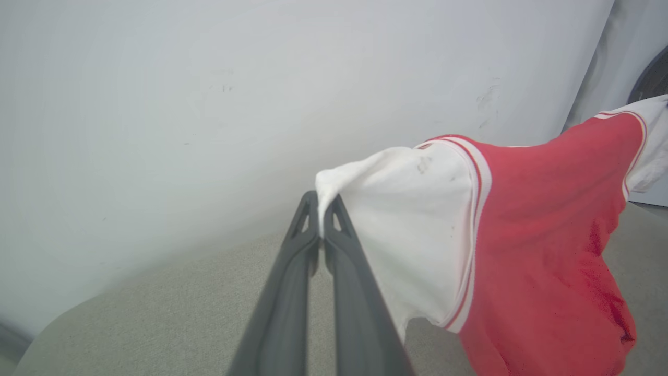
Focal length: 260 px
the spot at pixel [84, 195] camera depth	47.8 centimetres
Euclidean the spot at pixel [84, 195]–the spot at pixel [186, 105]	26.7 centimetres
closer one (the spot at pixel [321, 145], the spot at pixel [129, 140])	The spot at pixel [129, 140]
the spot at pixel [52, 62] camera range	37.4 centimetres
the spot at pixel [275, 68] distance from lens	50.7 centimetres
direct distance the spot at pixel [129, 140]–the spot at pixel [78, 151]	8.5 centimetres
